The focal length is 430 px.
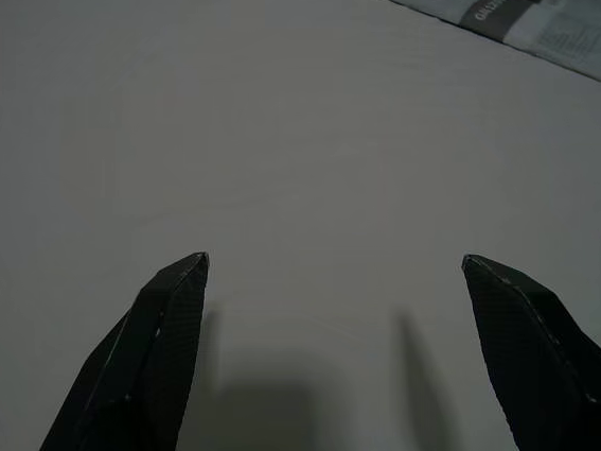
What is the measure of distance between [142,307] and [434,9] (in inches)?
14.19

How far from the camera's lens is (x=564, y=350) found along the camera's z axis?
0.231ft

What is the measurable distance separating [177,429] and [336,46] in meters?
0.289

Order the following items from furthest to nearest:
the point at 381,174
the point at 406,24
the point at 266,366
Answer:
the point at 406,24 → the point at 381,174 → the point at 266,366

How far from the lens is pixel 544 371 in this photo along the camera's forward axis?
0.074 m

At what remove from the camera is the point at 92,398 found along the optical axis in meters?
0.065

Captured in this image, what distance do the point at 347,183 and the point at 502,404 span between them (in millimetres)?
151

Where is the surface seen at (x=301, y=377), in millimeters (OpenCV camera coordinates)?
(0, 58, 167)

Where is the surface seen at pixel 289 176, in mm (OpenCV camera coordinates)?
(-6, -26, 228)

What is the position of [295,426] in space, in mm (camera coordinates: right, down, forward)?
(-2, 71, 155)

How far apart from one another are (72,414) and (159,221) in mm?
148

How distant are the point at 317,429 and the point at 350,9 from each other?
0.316m

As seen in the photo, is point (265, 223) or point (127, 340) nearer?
point (127, 340)

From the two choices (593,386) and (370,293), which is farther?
(370,293)

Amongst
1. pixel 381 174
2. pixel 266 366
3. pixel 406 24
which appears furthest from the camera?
pixel 406 24

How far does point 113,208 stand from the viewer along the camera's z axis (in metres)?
0.206

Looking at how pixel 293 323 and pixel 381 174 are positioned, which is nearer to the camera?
pixel 293 323

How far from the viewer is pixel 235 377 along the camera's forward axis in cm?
16.3

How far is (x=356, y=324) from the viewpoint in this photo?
0.595ft

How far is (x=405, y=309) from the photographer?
18.5cm

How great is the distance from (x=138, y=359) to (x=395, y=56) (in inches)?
11.49

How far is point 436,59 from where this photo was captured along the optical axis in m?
0.307

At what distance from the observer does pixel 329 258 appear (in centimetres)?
19.9
